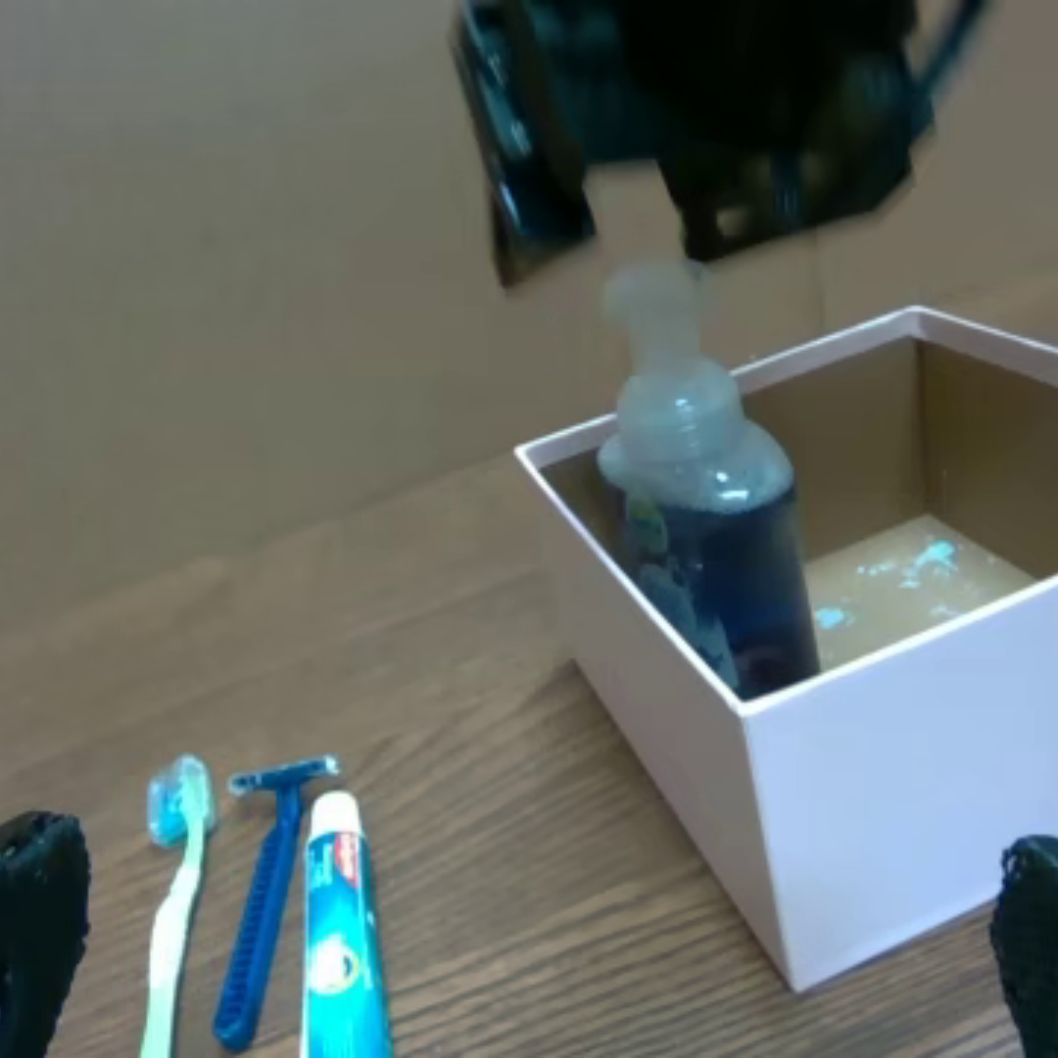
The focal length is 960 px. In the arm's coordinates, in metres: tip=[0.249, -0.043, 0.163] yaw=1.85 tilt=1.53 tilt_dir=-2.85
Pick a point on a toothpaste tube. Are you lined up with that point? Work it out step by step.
Toothpaste tube: pixel (342, 1015)
Going straight down, the gripper lands: below the picture
Gap right in the picture ≈ -0.094 m
Gap up in the picture ≈ 0.104 m
Picture right, in the arm's axes = (cos(yaw), sin(yaw)) = (cos(1.85), sin(1.85)) = (-0.276, 0.961)
Picture up, in the arm's axes = (-sin(yaw), cos(yaw)) = (-0.961, -0.276)
Move = gap right × picture right + gap up × picture up = -0.094 × (-0.276, 0.961) + 0.104 × (-0.961, -0.276) = (-0.074, -0.119) m
Target = tip + move = (0.249, -0.043) + (-0.074, -0.119) = (0.175, -0.162) m
Length of the move = √((-0.074)² + (-0.119)²) = 0.140 m
Lined up (within 0.02 m)? 0.140 ≥ 0.02, so no
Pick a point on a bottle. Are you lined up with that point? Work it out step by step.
Bottle: pixel (695, 468)
Going straight down, the gripper lands: below the picture
Gap right in the picture ≈ 0.035 m
Gap up in the picture ≈ 0.198 m
Picture right, in the arm's axes = (cos(yaw), sin(yaw)) = (cos(1.85), sin(1.85)) = (-0.276, 0.961)
Picture up, in the arm's axes = (-sin(yaw), cos(yaw)) = (-0.961, -0.276)
Move = gap right × picture right + gap up × picture up = 0.035 × (-0.276, 0.961) + 0.198 × (-0.961, -0.276) = (-0.200, -0.021) m
Target = tip + move = (0.249, -0.043) + (-0.200, -0.021) = (0.049, -0.064) m
Length of the move = √((-0.200)² + (-0.021)²) = 0.201 m
Lined up (within 0.02 m)? 0.201 ≥ 0.02, so no
